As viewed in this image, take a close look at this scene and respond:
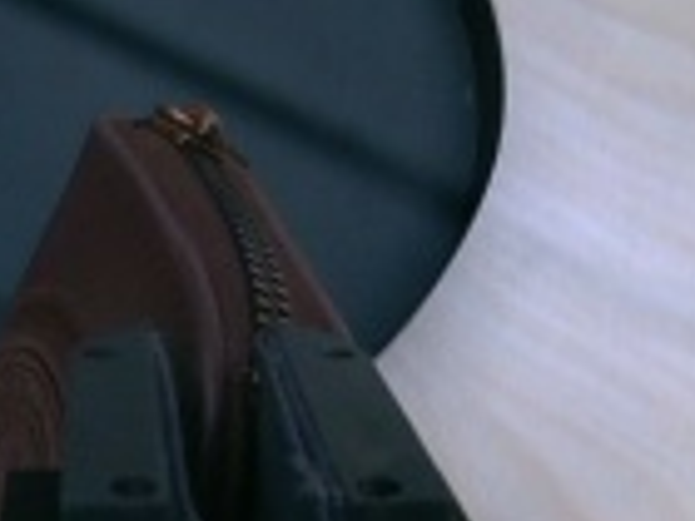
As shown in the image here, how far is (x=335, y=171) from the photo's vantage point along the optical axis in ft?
0.88

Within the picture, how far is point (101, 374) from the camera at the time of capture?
0.327ft

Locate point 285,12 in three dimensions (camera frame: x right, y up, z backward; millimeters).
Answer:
(-16, 60, -270)

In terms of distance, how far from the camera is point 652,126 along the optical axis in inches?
10.67

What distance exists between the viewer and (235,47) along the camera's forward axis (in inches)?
10.60

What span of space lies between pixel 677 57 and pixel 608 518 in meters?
0.11

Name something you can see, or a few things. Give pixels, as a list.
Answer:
- pouch (156, 245)

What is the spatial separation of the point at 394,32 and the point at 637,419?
10.7 cm

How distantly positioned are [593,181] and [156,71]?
0.350ft

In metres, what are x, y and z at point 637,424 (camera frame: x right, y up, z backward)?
(0.065, -0.038, -0.266)

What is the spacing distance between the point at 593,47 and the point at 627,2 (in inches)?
0.49

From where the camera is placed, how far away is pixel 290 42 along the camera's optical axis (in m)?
0.27

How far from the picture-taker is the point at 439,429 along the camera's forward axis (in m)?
0.27

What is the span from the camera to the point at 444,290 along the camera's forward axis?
0.880 feet

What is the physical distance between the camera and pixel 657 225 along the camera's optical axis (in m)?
0.27
